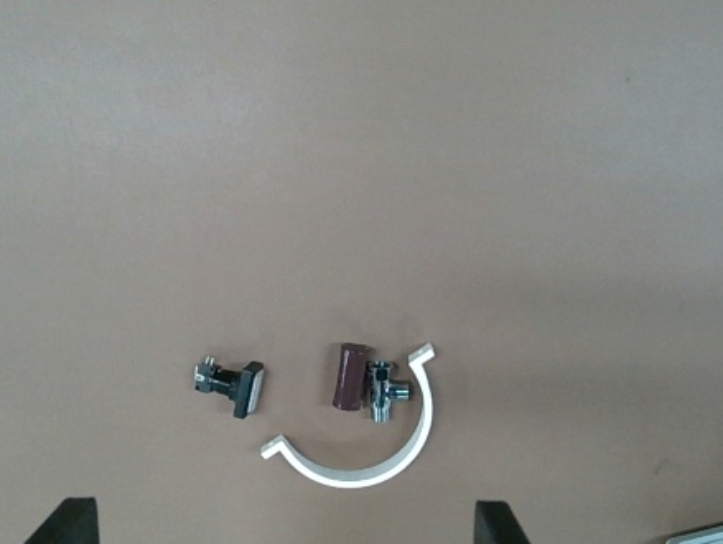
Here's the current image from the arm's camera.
From the camera, how far is point (445, 58) (centimeters)?
Its depth is about 59.5 centimetres.
What's the depth to point (175, 304) (centimeters)?
Somewhere near 62.1 centimetres.
How far does the camera sit from point (636, 195) (centimeters)?
61.9 centimetres from the camera.
